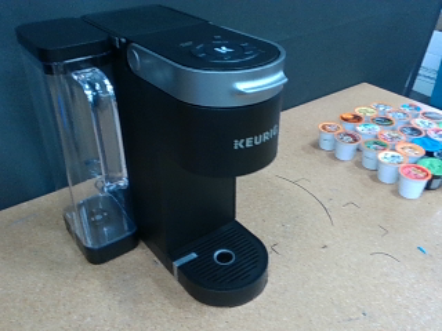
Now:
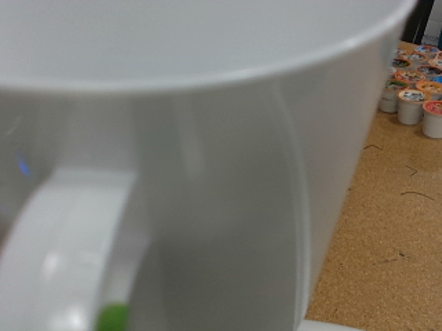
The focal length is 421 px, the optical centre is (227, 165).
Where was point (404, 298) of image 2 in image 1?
out of view
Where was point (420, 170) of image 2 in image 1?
[391, 230]
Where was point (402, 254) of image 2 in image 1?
[364, 313]
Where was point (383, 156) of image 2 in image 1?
[359, 214]
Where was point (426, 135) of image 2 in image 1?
[401, 195]
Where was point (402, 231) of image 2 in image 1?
[367, 291]
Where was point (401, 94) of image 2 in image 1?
[381, 155]
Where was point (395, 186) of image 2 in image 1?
[367, 246]
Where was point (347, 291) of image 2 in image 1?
out of view
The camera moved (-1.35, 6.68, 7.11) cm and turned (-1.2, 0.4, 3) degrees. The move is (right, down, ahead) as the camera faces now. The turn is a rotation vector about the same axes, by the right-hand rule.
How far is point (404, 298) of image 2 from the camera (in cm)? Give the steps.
Same point in image 1: out of view, so can't triangulate
Depth ≈ 40.9 cm
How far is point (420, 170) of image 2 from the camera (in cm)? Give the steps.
Same point in image 1: (391, 230)
Lens distortion: small
Without the rotation = (391, 230) rotated by (1.2, -0.4, -3) degrees = (390, 212)
Shift in y = 212 - 170 = 42 px
Pixels from centre = 212 - 165 = 47 px
Depth = (focal length * move down - pixels from centre * move ahead) / shift = (421 * 6.68 - 47 * 7.11) / 42 = (2812.28 - 334.17) / 42 = 2478.11 / 42 = 59.0 cm
